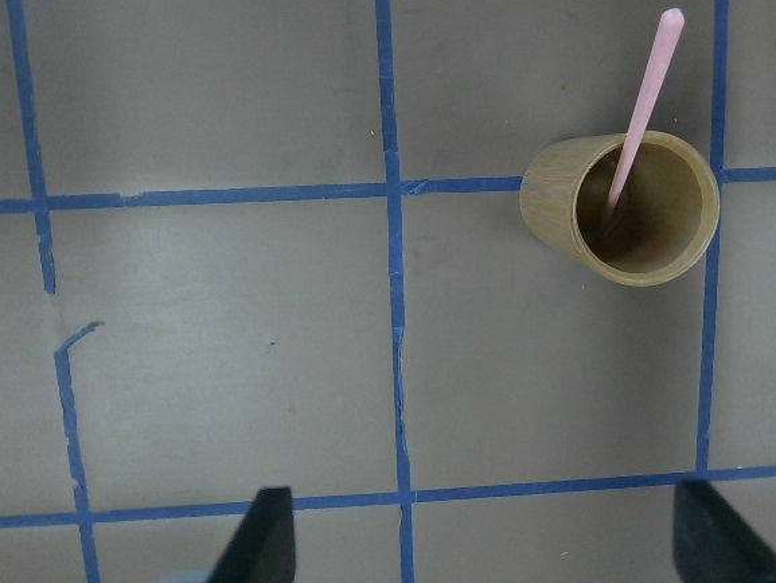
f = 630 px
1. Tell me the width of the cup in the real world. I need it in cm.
approx. 7.8 cm
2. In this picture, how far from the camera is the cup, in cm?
approx. 38.4 cm
